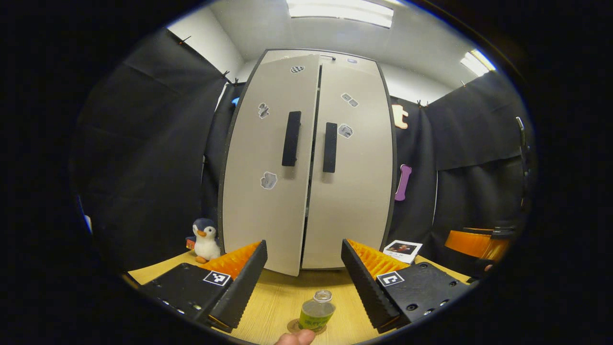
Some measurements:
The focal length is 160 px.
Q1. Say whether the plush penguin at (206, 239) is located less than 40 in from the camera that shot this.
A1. Yes.

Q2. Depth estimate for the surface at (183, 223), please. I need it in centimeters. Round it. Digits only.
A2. 65

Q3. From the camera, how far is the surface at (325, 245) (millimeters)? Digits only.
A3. 409

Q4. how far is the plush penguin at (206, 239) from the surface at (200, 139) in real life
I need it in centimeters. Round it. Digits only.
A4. 75

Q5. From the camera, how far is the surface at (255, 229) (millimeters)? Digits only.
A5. 406

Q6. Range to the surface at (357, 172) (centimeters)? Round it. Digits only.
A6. 41

